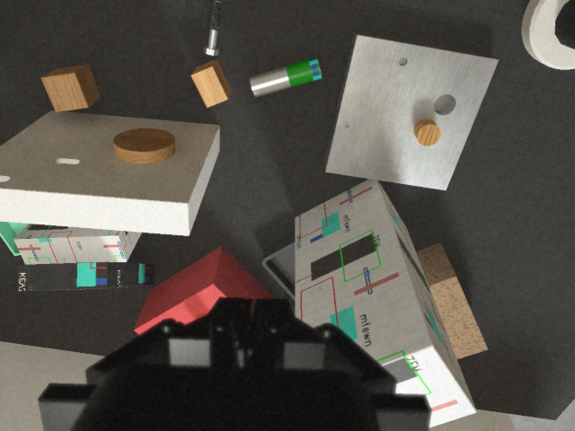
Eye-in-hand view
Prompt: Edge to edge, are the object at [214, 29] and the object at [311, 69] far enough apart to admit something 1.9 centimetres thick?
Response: yes

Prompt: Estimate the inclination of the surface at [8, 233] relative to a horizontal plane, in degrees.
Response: 89°

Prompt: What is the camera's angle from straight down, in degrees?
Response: 32°

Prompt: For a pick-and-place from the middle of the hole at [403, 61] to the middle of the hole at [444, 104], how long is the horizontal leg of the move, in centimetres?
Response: 6.4 centimetres

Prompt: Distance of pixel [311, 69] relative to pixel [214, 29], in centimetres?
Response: 10.0 centimetres

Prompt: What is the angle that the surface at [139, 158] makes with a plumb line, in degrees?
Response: 84°

